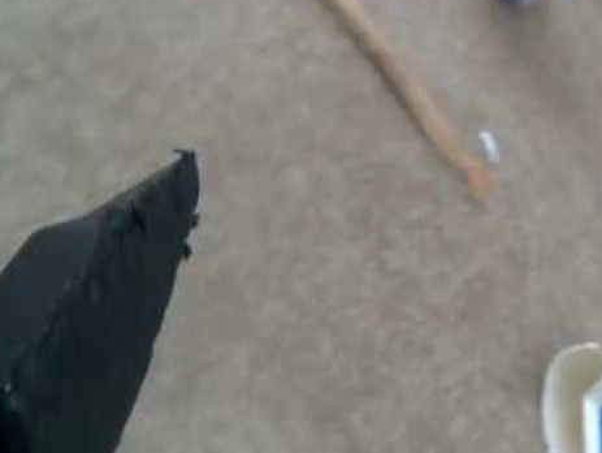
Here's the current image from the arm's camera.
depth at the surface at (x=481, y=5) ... 686mm
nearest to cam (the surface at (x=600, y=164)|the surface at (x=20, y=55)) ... the surface at (x=20, y=55)
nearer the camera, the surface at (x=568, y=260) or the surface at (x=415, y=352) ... the surface at (x=415, y=352)
